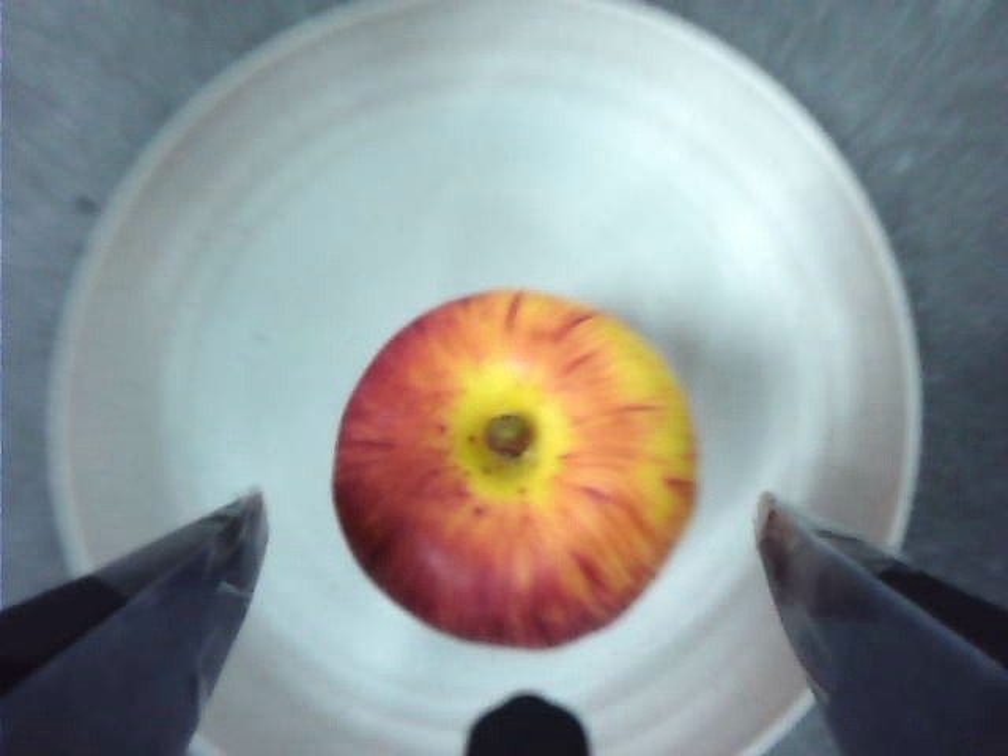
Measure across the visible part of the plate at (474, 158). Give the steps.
Actual size ≈ 23.6 cm
Opposite edges: (52, 378), (917, 378)
Apparent size = 917 - 52 = 865 px
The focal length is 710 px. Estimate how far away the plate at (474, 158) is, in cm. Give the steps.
Depth = focal length · actual size / apparent size = 710 · 23.6 / 865 = 19.4 cm
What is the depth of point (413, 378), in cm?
12.6
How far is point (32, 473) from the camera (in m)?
0.203
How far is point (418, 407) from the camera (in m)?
0.124
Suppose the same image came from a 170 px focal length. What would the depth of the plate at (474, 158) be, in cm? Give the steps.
Depth = focal length · actual size / apparent size = 170 · 23.6 / 865 = 4.6 cm
